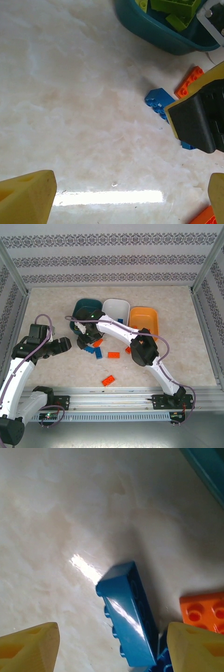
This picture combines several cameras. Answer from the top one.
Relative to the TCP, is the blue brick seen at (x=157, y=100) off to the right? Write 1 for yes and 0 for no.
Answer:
1
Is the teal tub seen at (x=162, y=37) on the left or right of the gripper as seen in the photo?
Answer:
right
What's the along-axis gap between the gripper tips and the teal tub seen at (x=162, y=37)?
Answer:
18.6 cm
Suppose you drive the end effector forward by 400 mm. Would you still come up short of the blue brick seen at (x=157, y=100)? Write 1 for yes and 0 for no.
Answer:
0
